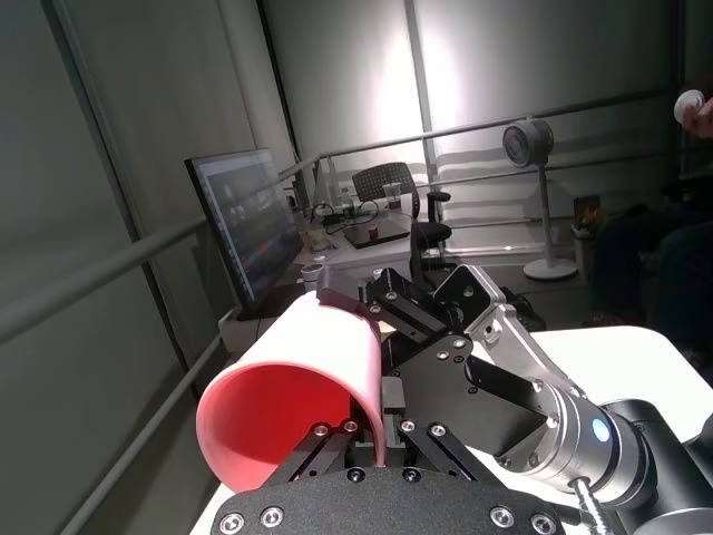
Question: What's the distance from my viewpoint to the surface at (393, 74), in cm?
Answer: 296

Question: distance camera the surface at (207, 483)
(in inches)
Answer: 57

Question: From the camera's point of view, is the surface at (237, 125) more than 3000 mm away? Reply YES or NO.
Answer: NO

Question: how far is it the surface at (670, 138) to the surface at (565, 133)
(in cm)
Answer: 60

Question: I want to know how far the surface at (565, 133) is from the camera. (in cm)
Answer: 281

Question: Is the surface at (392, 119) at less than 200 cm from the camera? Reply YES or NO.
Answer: NO

